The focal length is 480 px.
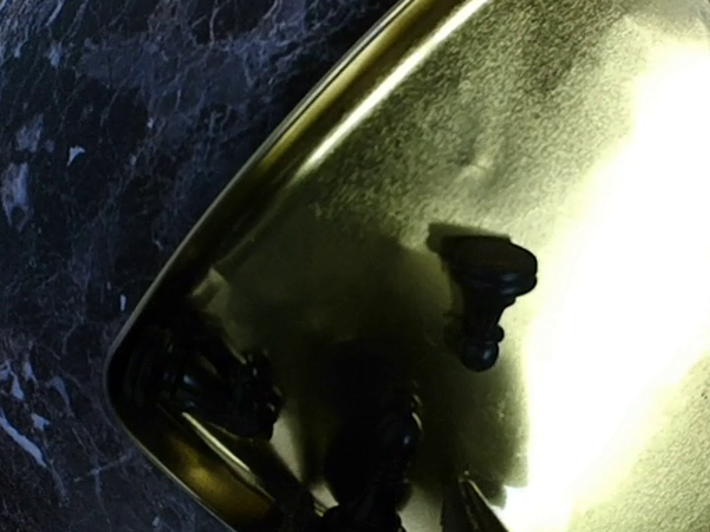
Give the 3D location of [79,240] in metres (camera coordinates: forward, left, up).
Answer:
(0.097, 0.063, 0.005)

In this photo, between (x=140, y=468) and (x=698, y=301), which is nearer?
(x=698, y=301)

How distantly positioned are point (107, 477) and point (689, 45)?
0.575ft

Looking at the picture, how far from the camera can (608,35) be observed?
75mm

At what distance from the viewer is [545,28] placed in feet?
0.251

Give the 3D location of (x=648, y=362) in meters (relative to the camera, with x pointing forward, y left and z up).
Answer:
(0.087, -0.062, -0.021)

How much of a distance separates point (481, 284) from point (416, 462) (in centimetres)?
4.3

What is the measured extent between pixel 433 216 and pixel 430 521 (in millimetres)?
71

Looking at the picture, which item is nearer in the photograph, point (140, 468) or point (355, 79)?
point (355, 79)

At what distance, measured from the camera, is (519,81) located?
7.9 cm

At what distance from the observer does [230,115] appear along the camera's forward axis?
88 millimetres

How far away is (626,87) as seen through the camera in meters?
0.077

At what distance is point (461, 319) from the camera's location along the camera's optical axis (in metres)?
0.089

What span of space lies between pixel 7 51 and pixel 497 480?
0.157m

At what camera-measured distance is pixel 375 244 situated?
0.289ft

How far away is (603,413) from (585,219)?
0.043 m

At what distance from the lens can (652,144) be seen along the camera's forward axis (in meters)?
0.078

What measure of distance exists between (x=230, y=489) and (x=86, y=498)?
0.188 feet

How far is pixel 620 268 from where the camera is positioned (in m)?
0.084

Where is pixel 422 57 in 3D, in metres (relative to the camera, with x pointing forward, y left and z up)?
(0.080, -0.012, 0.038)
